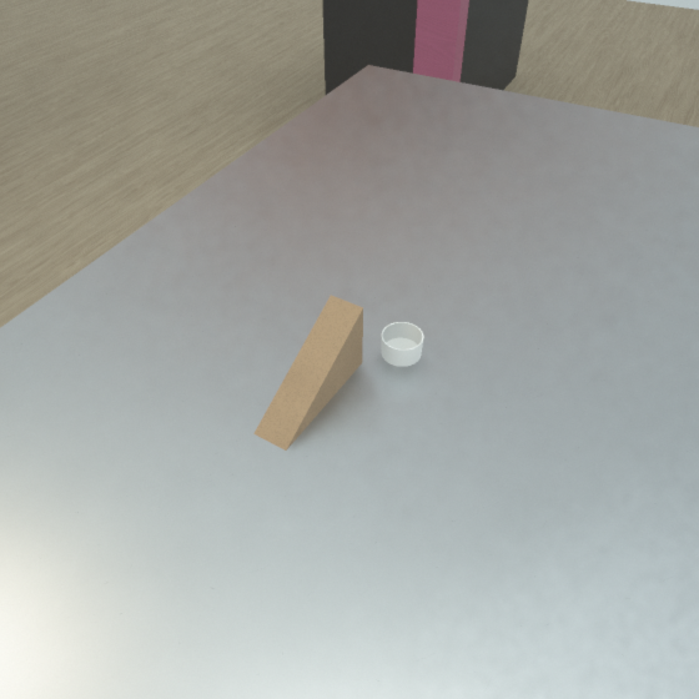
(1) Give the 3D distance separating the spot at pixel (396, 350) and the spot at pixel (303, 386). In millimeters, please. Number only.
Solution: 114
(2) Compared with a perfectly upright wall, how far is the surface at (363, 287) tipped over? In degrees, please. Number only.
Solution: 90
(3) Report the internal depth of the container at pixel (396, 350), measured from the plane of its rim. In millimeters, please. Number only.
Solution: 22
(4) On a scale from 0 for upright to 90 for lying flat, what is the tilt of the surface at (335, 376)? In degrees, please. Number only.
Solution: 1
